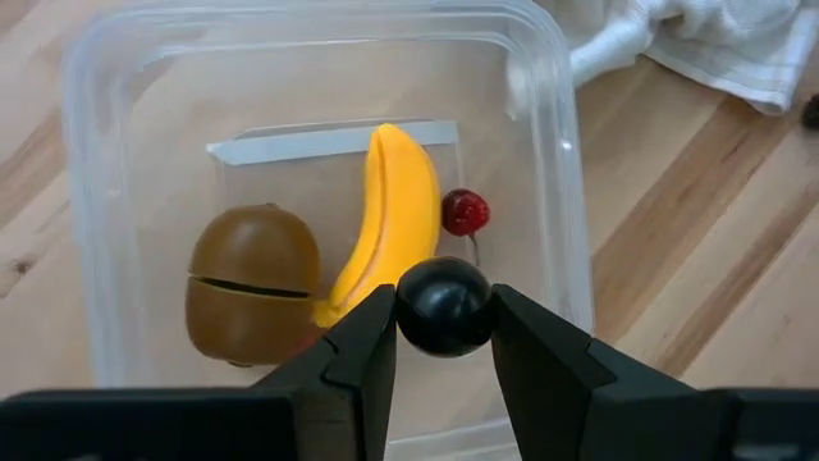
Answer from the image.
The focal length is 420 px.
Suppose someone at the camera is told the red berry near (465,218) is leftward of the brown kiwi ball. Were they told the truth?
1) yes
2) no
2
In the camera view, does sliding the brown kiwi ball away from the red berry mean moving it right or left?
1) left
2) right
1
